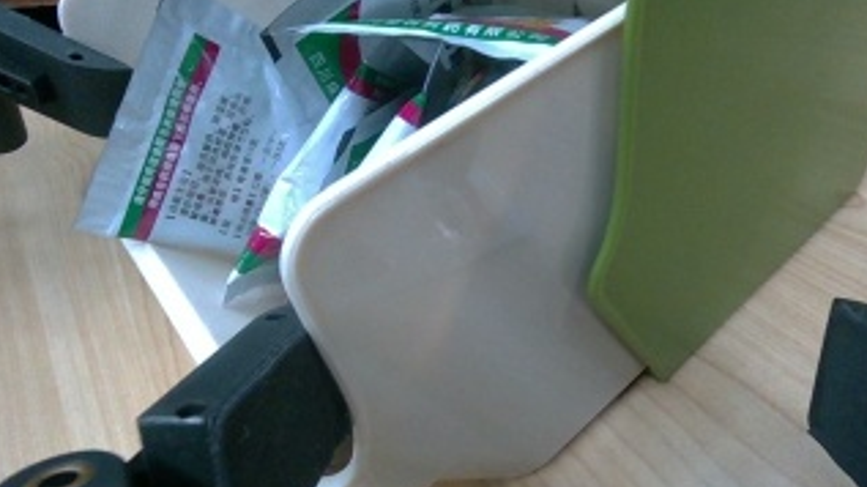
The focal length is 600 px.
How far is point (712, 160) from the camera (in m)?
0.128
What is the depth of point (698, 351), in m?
0.186
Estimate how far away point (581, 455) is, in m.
0.169
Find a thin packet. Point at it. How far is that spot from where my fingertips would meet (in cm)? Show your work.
Where the fingertips would meet: at (565, 349), depth ≈ 11.2 cm
Thin packet: at (206, 135), depth ≈ 16.4 cm
Ahead = object depth - fingertip depth = 16.4 - 11.2 = 5.2 cm
Right of the fingertips ≈ -9.5 cm
Down from the fingertips ≈ -5.5 cm
Distance = sqrt(ahead^2 + right^2 + down^2) = sqrt(5.2^2 + (-9.5)^2 + (-5.5)^2) = 12.1 cm
